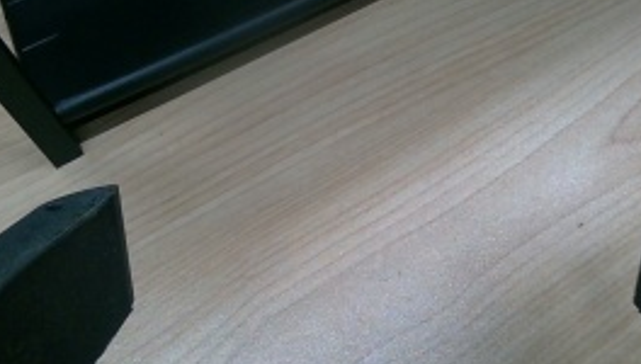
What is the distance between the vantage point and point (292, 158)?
17.5 centimetres

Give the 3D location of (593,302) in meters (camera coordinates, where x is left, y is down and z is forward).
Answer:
(-0.066, 0.029, 0.127)

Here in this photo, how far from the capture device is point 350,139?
177mm

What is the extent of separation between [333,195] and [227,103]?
0.06m

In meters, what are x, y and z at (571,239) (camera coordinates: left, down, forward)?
(-0.067, 0.015, 0.139)

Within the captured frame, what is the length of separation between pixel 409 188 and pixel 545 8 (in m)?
0.11

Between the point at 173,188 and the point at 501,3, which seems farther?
the point at 501,3

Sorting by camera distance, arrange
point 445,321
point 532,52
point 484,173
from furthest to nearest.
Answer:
point 532,52 > point 484,173 > point 445,321

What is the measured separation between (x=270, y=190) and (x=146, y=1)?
129mm

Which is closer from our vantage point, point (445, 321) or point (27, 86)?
point (445, 321)

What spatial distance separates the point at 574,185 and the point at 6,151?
0.20m

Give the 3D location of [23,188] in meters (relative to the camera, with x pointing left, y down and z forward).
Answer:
(0.104, 0.002, 0.185)

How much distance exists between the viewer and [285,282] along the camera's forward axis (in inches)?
5.67

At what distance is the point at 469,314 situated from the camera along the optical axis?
0.426ft

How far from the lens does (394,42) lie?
20.9cm

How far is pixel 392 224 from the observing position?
0.15 meters

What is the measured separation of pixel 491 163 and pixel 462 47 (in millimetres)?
61

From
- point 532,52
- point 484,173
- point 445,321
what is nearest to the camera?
point 445,321

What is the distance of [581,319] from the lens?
0.409 feet

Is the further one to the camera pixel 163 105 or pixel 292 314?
pixel 163 105

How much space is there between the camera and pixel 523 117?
17.1cm

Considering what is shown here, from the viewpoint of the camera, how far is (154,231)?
163mm

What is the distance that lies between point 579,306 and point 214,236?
10.0 cm
